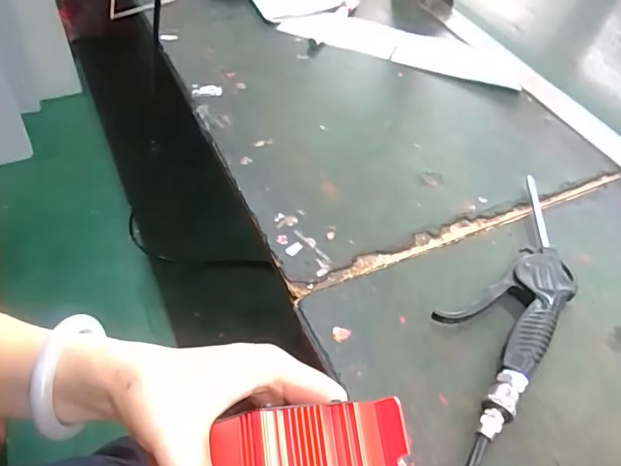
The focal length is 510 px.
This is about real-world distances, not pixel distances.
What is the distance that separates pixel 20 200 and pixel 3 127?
192mm

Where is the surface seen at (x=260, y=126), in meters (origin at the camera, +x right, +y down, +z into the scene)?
(-0.056, -0.120, 0.568)

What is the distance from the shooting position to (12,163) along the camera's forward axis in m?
1.373

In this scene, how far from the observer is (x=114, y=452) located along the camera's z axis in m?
0.519

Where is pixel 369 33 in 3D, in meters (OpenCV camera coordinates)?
(0.083, -0.283, 0.720)

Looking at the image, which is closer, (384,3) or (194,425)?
(194,425)

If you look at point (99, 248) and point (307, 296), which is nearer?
point (307, 296)

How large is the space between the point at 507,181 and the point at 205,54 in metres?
0.393

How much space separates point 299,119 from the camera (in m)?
0.573

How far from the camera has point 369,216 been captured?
0.497m

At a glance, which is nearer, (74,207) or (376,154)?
(376,154)

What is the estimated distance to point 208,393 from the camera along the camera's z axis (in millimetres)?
256

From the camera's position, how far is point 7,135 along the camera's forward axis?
4.334 feet

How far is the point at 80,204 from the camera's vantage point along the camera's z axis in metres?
1.365

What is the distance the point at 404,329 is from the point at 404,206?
14.1 centimetres

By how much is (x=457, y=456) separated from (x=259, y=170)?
1.059 feet

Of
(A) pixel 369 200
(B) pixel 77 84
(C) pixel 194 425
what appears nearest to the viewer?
(C) pixel 194 425

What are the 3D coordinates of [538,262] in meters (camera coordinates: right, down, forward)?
(0.199, 0.025, 0.444)

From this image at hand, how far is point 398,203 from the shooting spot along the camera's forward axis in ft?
1.673

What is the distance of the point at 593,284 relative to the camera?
1.494 ft

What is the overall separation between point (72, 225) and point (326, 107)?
1.031 metres

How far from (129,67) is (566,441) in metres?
1.451

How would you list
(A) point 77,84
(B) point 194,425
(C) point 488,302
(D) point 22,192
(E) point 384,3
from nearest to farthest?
(B) point 194,425 → (C) point 488,302 → (E) point 384,3 → (D) point 22,192 → (A) point 77,84
